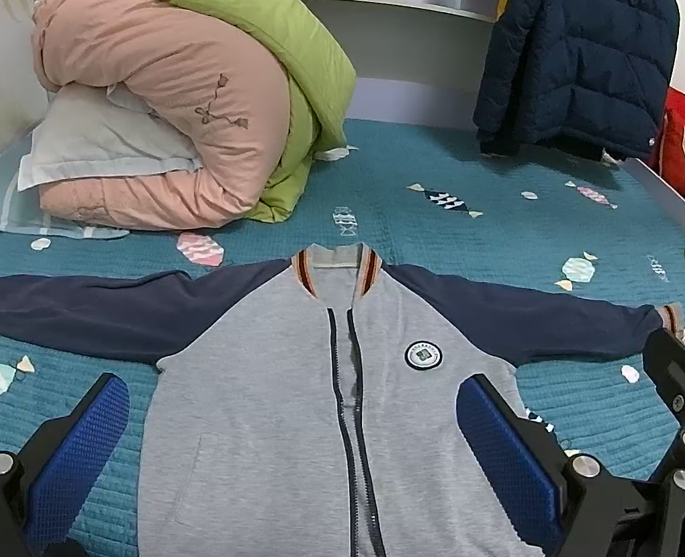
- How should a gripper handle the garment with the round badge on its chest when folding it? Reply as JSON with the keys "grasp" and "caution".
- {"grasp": "pinch the fabric at a sleeve or side edge", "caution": "avoid snagging the zip"}
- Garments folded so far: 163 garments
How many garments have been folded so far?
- 163 garments
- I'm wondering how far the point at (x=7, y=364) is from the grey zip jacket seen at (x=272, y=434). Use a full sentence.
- A straight line from the grey zip jacket seen at (x=272, y=434) to the point at (x=7, y=364) would be 391 millimeters long.
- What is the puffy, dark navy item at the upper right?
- It is a padded, quilted jacket.
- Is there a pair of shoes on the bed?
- No, none in view.
